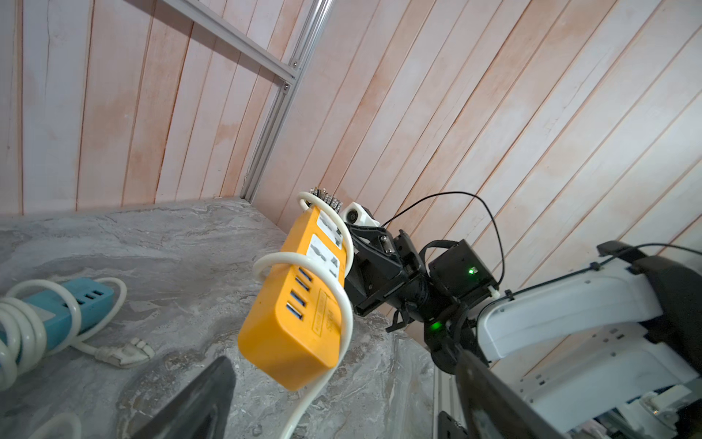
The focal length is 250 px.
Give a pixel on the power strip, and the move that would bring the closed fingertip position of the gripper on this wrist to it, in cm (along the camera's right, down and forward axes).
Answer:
(300, 296), offset (-2.3, -1.5, 3.4)

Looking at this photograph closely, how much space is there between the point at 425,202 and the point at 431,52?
1.129 feet

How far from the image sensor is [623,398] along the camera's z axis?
0.268 m

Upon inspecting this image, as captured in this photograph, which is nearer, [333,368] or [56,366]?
[333,368]

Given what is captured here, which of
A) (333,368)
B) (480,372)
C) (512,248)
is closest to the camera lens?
(480,372)

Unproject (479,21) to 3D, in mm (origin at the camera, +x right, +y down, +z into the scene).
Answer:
(306, -433, 558)

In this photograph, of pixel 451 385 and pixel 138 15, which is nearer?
pixel 138 15

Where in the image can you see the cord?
[344,304]

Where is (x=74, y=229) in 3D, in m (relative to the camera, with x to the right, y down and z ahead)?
(-0.436, 0.007, 0.396)

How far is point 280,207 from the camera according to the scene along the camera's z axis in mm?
803

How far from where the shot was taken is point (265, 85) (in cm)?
66.1

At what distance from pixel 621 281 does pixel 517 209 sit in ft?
1.184

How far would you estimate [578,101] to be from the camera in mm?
518

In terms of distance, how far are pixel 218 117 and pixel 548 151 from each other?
770mm

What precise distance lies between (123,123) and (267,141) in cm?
35.8

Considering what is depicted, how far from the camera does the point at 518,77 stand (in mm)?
550

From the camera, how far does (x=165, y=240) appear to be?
475 millimetres

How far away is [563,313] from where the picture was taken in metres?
0.278

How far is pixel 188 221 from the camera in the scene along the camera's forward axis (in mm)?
549
